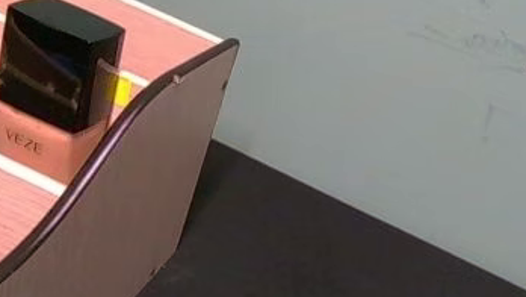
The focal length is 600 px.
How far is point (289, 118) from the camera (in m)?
0.476
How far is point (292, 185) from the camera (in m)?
0.463
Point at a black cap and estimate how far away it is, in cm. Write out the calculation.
Pixel: (59, 49)
Edge pixels: (49, 121), (68, 3)
Size in the image = sqrt((68 - 49)**2 + (121 - 3)**2) = 120 px
True size ~ 4.7 cm
Distance = focal length * true size / size in the image = 600 * 4.7 / 120 = 23.5 cm
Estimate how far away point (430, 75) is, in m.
0.434
